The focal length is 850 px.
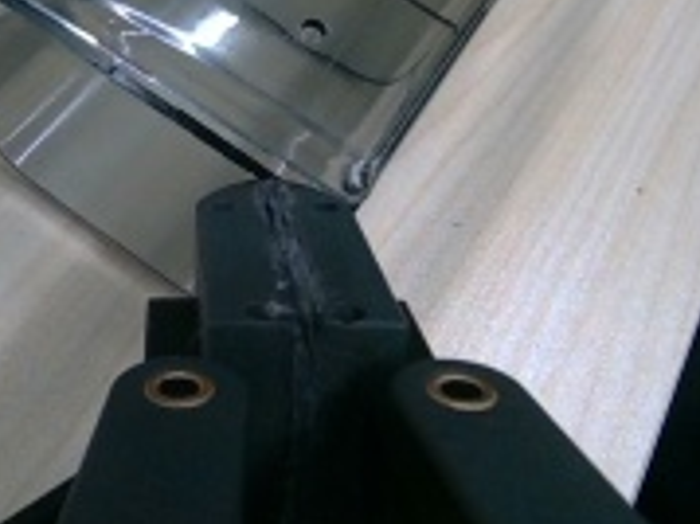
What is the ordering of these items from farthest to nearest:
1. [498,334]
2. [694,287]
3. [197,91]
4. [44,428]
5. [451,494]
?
1. [694,287]
2. [498,334]
3. [44,428]
4. [197,91]
5. [451,494]

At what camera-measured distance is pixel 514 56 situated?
0.20 m

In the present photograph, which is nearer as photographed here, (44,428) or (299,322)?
(299,322)

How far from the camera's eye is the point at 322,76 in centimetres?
17.6

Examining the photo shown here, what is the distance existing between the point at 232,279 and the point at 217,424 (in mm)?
21

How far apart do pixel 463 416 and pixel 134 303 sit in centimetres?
8.3

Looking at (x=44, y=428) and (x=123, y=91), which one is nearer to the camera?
(x=123, y=91)

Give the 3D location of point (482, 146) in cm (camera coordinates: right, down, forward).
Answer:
(2.7, -2.4, 18.3)

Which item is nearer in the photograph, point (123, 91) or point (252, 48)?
point (123, 91)

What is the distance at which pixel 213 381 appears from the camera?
7.3 centimetres

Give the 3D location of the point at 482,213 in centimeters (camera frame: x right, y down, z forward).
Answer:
(2.5, -1.0, 17.5)

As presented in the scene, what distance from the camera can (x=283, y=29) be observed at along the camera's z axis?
178mm

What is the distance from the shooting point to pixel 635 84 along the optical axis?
0.21 metres

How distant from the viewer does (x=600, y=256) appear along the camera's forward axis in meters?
0.18

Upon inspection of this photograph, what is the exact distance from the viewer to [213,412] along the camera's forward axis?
69 millimetres

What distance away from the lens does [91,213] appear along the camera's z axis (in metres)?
0.14

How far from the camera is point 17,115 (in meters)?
0.13

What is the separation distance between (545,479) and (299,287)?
0.096 feet

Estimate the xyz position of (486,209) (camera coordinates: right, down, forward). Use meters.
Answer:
(0.026, -0.011, 0.176)

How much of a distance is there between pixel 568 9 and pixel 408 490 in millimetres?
166

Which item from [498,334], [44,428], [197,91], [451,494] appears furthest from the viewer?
[498,334]

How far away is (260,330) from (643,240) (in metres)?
0.13

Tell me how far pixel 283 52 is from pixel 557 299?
0.07 meters
